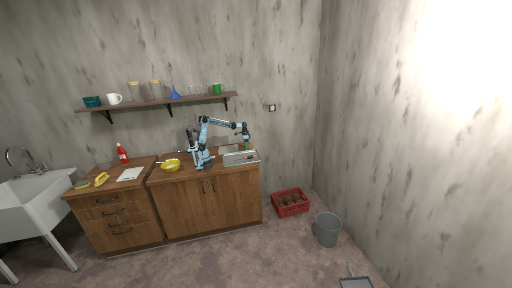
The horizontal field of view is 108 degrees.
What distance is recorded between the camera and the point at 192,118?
2.058 meters

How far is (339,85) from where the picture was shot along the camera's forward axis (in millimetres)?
1792

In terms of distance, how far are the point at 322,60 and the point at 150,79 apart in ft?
5.772

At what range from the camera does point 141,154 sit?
2100 millimetres

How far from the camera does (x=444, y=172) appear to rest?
1.019 meters

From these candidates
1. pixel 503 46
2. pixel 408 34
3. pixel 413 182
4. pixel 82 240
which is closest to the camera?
pixel 503 46

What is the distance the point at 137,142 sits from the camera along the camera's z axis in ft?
6.697

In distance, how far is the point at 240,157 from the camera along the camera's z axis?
191.4 centimetres

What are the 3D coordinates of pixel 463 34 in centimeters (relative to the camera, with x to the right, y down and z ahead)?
(94.3, -49.8, 86.1)

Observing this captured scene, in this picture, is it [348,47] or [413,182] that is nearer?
[413,182]

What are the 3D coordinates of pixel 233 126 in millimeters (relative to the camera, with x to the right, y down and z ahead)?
(-198, -154, 1667)

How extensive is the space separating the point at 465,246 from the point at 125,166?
102.31 inches

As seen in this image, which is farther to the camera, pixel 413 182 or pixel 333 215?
pixel 333 215

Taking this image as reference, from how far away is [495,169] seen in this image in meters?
0.821

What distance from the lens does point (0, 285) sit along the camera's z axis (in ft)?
5.835

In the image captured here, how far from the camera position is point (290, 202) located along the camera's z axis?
2332 mm

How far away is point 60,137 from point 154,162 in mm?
911

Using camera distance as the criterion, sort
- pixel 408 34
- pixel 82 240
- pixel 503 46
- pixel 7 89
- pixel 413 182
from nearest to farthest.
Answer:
pixel 503 46, pixel 408 34, pixel 413 182, pixel 7 89, pixel 82 240

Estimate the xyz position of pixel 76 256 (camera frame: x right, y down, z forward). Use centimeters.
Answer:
(-190.0, 119.1, 200.3)

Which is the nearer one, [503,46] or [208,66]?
[503,46]

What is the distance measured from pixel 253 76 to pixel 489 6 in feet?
5.216

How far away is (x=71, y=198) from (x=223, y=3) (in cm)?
210.9

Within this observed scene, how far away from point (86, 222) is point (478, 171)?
2726 millimetres
